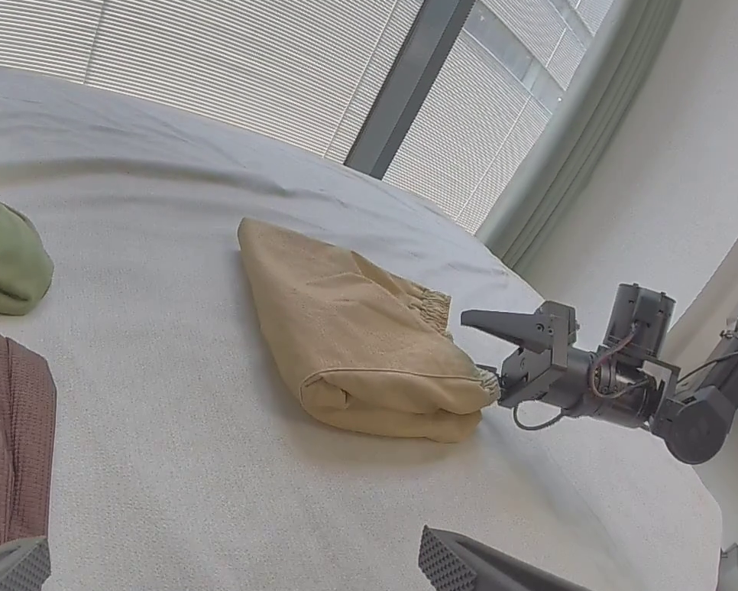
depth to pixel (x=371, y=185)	126.8 centimetres
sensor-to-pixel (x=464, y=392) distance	32.7 centimetres
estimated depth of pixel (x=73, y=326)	20.6 centimetres
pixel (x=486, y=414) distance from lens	42.8 centimetres
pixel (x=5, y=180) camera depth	27.1 centimetres
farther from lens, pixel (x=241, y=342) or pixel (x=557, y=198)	pixel (x=557, y=198)
